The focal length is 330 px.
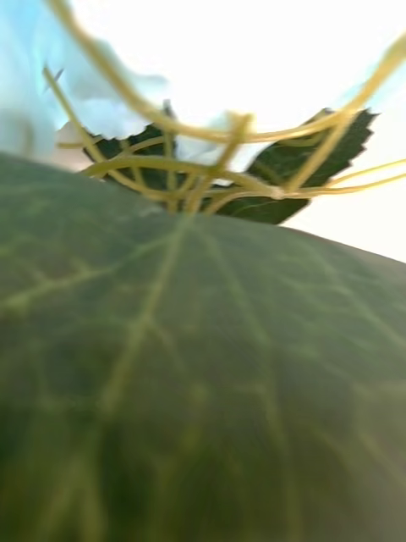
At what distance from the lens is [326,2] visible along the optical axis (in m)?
0.095

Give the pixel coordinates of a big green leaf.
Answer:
(194, 382)
